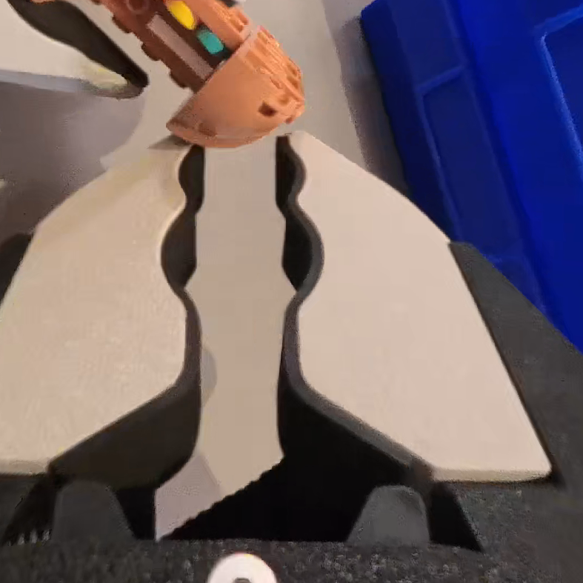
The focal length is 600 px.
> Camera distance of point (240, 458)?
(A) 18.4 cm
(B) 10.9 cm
A
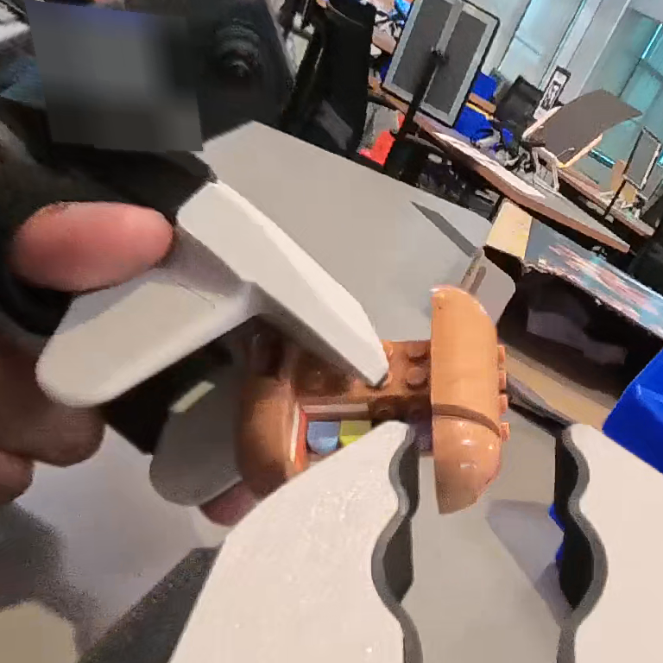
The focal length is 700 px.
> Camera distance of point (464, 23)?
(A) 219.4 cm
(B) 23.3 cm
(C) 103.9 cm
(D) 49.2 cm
A
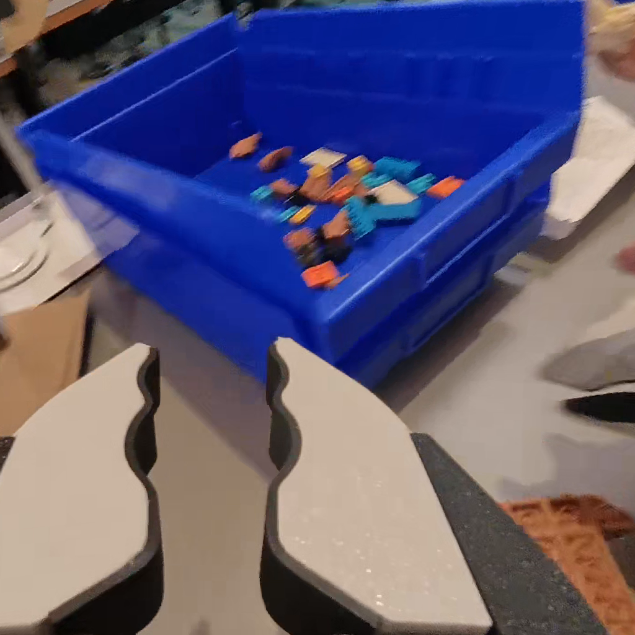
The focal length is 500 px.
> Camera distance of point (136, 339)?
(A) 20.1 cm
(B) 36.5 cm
B
